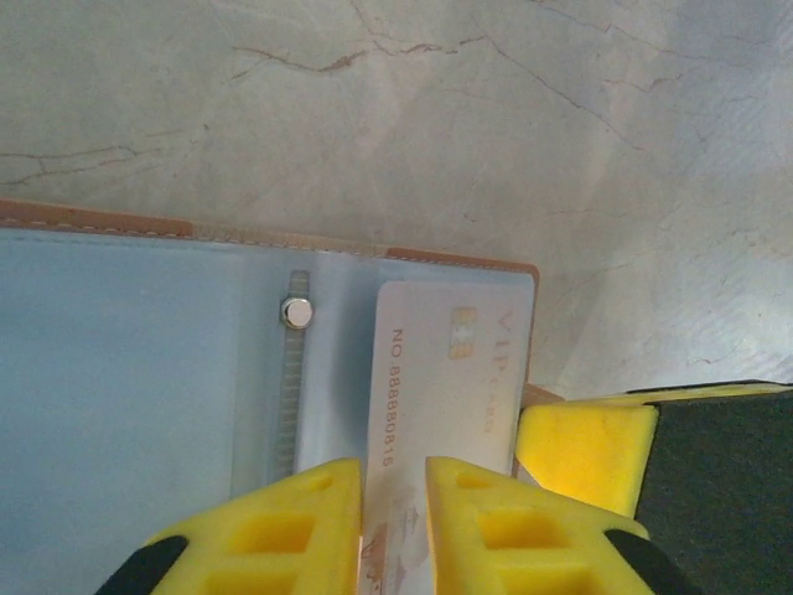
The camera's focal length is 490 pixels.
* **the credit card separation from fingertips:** 1.2 inches
